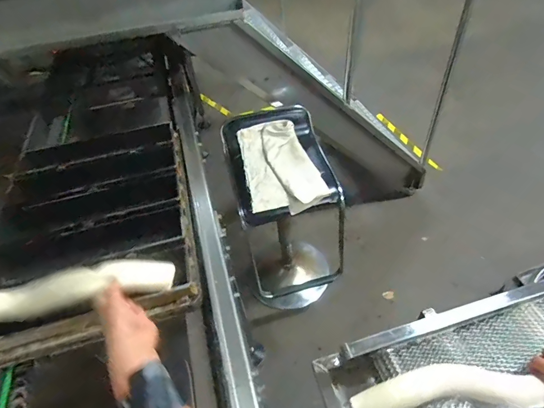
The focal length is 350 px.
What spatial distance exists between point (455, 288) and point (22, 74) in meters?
1.854

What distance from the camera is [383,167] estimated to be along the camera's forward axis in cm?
173.5

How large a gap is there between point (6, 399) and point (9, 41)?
0.984m

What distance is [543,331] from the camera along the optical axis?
60.7 cm

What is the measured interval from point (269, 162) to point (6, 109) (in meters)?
0.849

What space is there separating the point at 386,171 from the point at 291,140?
2.527ft

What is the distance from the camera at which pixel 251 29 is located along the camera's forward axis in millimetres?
1090

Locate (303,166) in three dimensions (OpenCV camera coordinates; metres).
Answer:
(0.104, -0.122, 1.137)

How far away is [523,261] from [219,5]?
1.482 metres

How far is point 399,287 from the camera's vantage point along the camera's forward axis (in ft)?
5.475

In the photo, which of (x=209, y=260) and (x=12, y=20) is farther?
(x=12, y=20)

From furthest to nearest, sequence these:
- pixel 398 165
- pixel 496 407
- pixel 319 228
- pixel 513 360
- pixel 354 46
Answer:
pixel 354 46 → pixel 319 228 → pixel 398 165 → pixel 513 360 → pixel 496 407

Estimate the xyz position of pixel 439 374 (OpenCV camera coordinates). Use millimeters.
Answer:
(269, 272, 550)

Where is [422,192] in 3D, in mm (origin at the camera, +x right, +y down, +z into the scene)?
(803, -62, 1829)

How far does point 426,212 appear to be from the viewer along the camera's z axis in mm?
1820

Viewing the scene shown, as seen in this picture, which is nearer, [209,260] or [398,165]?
[209,260]

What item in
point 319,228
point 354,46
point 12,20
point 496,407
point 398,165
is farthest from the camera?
point 354,46

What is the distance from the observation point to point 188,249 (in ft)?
2.220

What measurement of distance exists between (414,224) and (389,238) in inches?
6.33

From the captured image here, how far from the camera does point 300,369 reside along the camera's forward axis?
4.707ft

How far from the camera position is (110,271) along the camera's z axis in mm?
559

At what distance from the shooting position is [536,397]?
50.5cm
